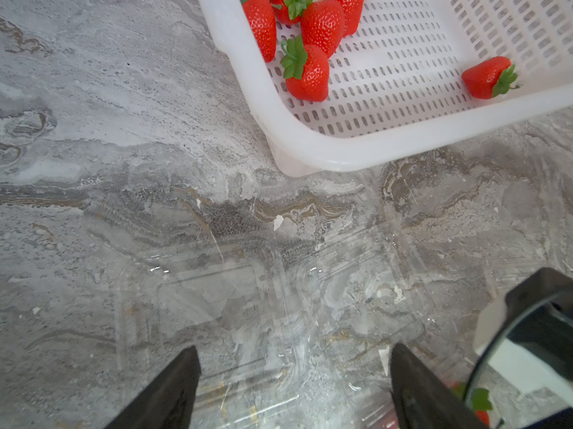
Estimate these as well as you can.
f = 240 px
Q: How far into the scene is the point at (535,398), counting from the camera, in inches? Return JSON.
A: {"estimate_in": 8.0}
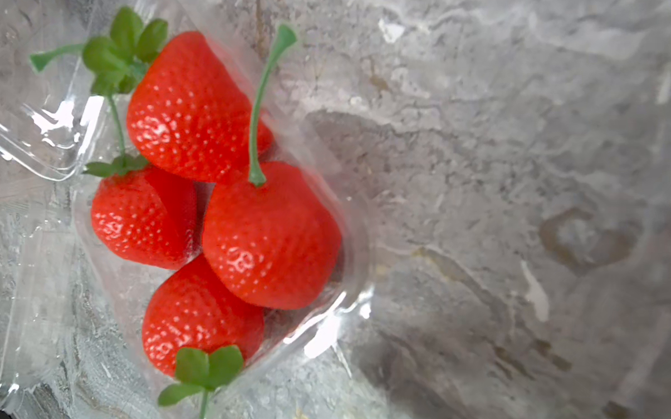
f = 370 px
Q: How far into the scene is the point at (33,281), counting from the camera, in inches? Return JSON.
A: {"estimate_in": 9.3}
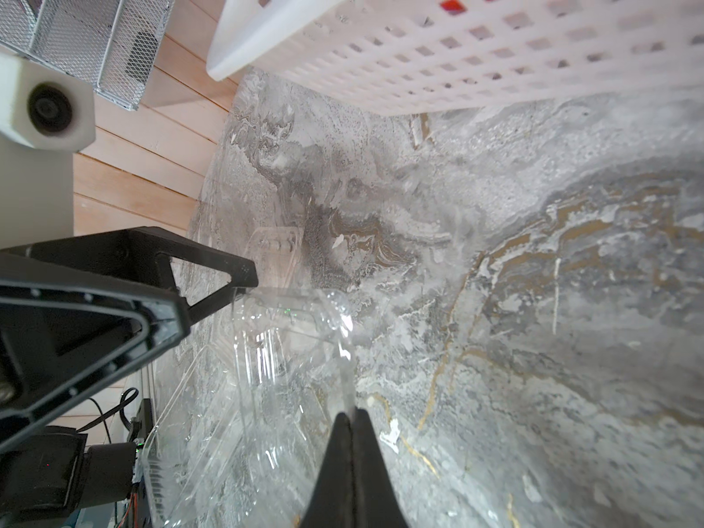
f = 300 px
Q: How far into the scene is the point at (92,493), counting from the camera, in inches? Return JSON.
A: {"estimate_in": 13.7}
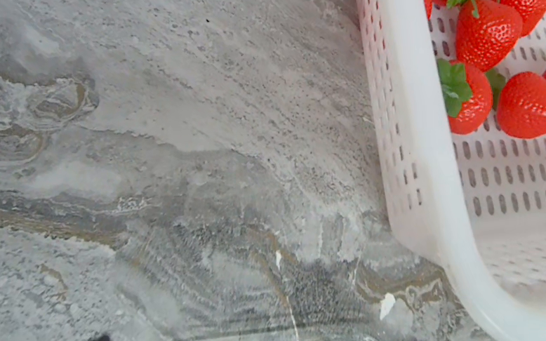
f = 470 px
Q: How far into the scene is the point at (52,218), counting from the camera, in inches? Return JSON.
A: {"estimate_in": 8.7}
